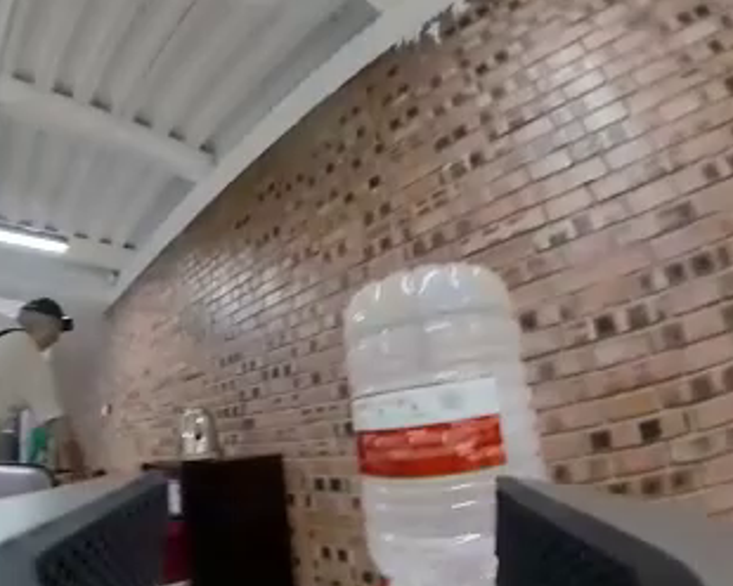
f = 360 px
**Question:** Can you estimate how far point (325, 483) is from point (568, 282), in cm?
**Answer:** 96.0 cm.

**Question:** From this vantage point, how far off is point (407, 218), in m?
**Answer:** 1.113 m.

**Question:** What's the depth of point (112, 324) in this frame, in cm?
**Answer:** 284.2 cm.

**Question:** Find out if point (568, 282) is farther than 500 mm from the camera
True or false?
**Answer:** True.

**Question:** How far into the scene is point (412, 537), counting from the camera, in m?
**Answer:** 0.365 m.

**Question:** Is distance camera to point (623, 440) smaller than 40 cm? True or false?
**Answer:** False.

